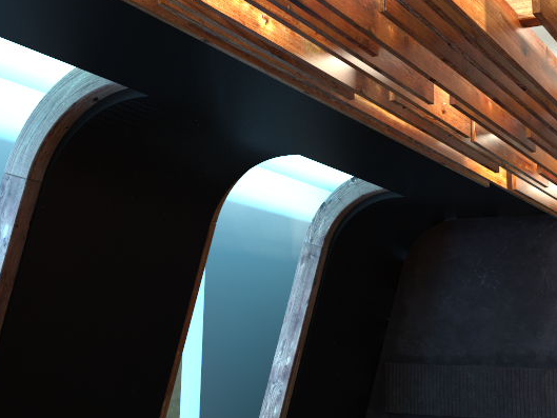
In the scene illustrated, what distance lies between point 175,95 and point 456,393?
5022 mm

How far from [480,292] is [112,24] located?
579cm

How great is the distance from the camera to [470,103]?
404cm

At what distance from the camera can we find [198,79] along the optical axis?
13.7ft

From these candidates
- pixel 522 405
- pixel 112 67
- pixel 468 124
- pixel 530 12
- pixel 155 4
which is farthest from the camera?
pixel 522 405

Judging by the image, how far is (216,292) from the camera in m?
8.26

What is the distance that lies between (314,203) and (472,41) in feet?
22.3

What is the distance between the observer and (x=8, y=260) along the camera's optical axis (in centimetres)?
467

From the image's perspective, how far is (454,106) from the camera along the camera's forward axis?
412 cm

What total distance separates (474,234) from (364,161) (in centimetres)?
295

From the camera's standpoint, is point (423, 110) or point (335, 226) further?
point (335, 226)

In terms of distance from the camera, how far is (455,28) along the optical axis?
10.2 feet

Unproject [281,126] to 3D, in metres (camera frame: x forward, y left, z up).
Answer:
(5.06, -0.02, 0.45)

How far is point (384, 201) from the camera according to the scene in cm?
749

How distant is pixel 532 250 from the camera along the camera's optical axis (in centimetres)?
832

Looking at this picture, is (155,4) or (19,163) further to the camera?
(19,163)

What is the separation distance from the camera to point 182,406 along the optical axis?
26.4 feet

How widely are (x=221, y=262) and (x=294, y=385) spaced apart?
138cm

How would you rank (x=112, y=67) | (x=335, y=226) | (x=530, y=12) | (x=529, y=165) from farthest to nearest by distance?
(x=335, y=226) → (x=529, y=165) → (x=112, y=67) → (x=530, y=12)

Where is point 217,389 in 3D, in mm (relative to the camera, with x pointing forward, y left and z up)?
(8202, 538, -1561)

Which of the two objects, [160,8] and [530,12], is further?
[530,12]

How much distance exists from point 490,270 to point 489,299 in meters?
0.26

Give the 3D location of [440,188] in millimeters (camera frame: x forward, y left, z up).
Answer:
(6918, -1200, 155)
